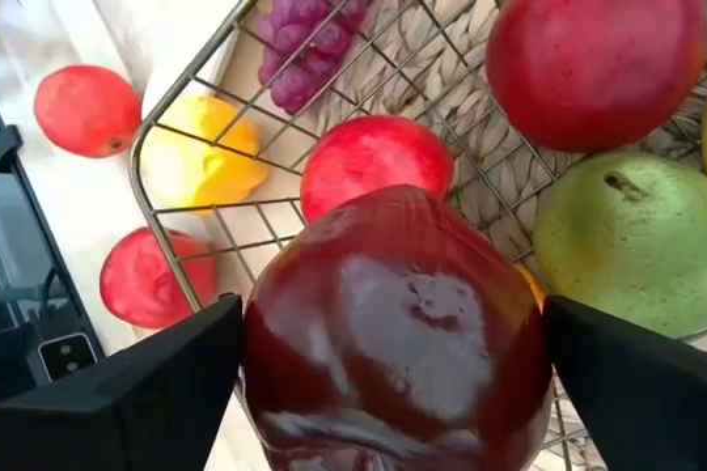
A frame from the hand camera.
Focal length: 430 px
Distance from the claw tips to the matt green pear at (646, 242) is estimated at 3.5 inches.
